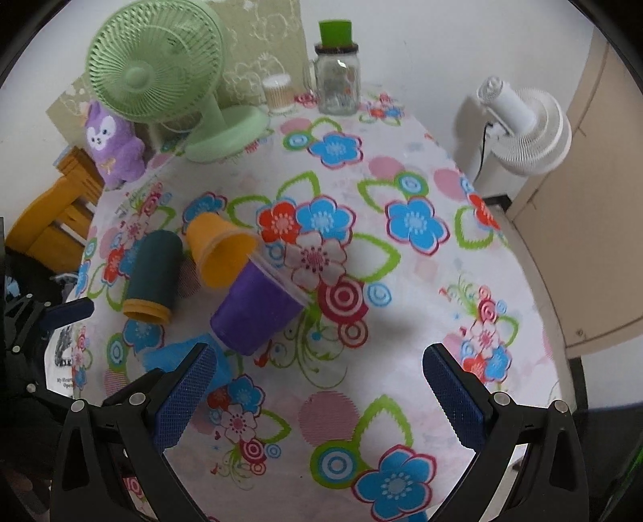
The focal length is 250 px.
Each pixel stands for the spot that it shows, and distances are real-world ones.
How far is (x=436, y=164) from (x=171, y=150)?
51.3 cm

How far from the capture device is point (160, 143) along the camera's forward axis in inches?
17.13

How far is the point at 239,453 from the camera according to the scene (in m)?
0.20

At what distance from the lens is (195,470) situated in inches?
7.31

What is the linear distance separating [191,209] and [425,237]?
328 millimetres

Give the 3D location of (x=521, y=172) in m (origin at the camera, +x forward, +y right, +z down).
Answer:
(0.443, 0.527, -0.267)

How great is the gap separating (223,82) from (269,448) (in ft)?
2.01

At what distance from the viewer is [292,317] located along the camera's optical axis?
217 millimetres

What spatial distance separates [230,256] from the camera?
25.3 cm

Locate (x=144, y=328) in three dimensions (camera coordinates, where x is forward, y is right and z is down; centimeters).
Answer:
(25.9, -23.0, 7.0)

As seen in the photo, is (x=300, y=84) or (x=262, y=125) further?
(x=300, y=84)

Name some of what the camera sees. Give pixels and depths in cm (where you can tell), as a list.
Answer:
- white fan (526, 128)
- green lid (335, 33)
- purple cup (253, 309): 19.6 cm
- purple plush toy (113, 139)
- green desk fan (161, 72)
- small container (276, 92): 36.4 cm

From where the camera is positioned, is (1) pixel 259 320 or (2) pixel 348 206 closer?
(1) pixel 259 320

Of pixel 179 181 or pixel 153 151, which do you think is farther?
pixel 153 151

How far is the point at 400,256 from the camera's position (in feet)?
0.87

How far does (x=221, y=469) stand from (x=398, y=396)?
0.664ft

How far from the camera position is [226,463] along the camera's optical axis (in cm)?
19.1

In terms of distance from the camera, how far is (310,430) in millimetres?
203
